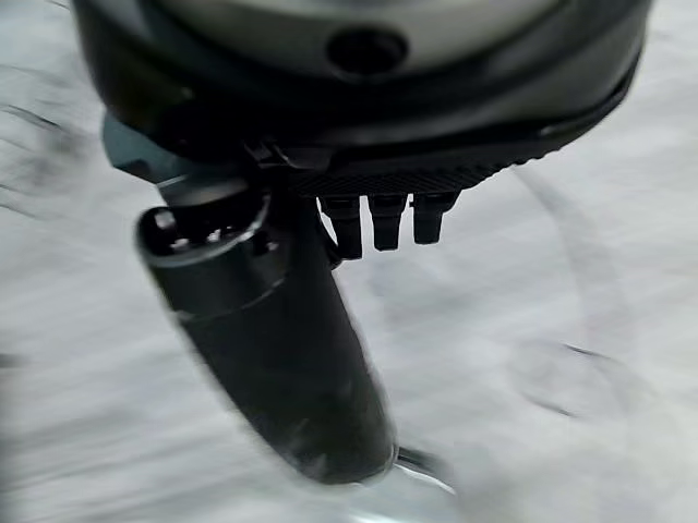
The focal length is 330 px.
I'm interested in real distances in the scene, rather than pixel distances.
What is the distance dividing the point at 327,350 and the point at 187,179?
49 millimetres

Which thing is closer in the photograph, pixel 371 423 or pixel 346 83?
pixel 346 83

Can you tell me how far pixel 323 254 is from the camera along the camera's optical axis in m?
0.084

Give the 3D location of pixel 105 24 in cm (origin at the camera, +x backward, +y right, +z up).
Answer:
(-4.4, -3.2, 3.3)

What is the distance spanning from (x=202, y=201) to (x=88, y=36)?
1.10 inches

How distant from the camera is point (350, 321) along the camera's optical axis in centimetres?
9.2

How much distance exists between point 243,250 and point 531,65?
54 mm

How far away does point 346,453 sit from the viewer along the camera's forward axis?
0.100 m

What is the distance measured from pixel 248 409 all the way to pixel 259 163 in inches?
2.47

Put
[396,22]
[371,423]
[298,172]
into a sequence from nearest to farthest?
[396,22] < [298,172] < [371,423]

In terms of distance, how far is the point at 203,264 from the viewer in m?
0.062

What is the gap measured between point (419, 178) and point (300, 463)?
0.088m

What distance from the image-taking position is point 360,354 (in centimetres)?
9.3

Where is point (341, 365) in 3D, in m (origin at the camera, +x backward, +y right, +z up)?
(-0.086, -0.002, -0.025)

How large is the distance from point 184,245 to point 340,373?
48 mm

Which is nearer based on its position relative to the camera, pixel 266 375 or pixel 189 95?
pixel 189 95

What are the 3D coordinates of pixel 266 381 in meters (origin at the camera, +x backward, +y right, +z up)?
(-0.080, -0.020, -0.027)

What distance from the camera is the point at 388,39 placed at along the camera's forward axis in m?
0.043

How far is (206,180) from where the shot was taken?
6.3cm

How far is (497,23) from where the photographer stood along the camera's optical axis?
0.041m

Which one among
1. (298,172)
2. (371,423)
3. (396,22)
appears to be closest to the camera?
(396,22)

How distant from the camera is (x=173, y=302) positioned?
68 millimetres

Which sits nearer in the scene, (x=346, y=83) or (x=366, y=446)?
(x=346, y=83)
